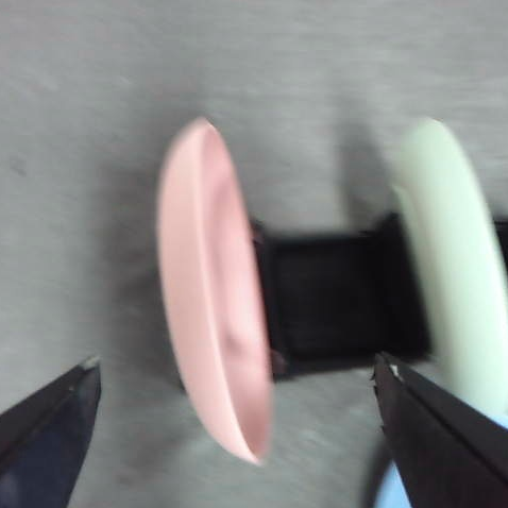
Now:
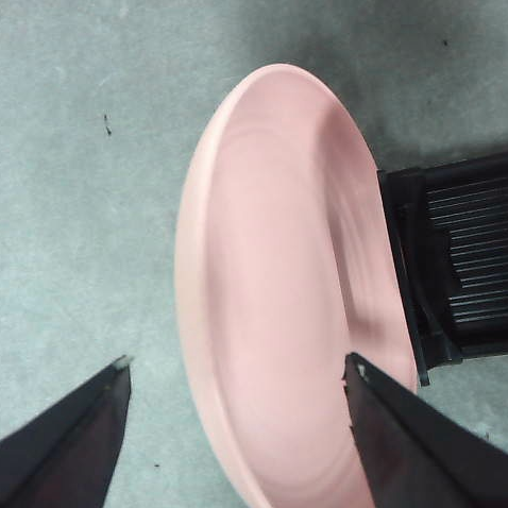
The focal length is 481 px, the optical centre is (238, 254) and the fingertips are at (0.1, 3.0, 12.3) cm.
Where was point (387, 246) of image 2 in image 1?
[259, 286]
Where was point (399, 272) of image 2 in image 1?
[266, 305]
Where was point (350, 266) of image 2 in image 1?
[231, 295]
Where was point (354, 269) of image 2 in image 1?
[234, 298]
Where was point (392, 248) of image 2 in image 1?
[263, 288]
